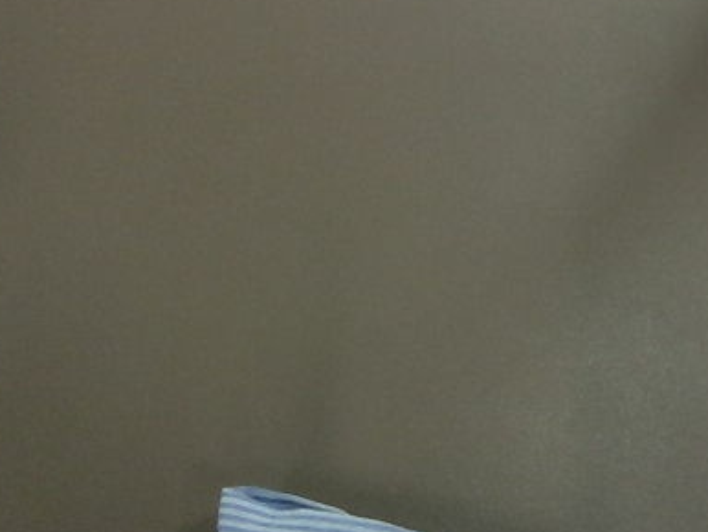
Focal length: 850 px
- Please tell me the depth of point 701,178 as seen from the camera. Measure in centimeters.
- Depth: 29.7 cm.
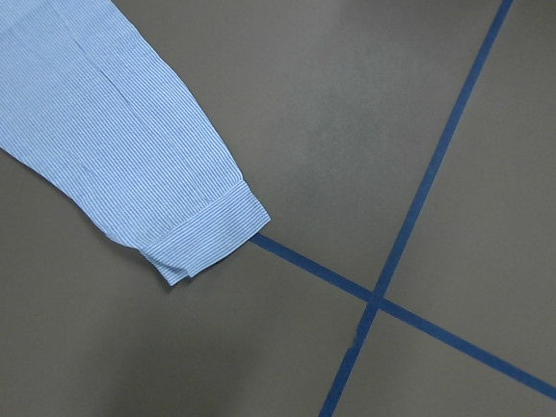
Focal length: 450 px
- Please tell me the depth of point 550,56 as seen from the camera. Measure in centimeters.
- Depth: 46.2 cm.
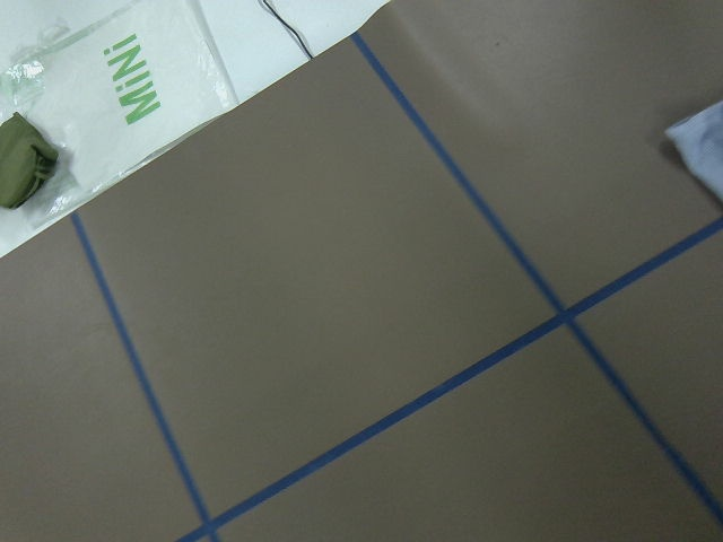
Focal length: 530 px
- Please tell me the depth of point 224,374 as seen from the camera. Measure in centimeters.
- Depth: 54.3 cm.
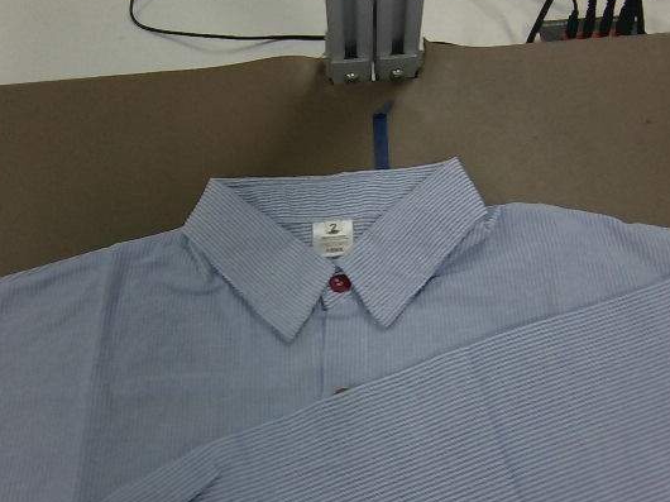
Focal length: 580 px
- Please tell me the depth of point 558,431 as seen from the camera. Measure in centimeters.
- Depth: 31.3 cm.
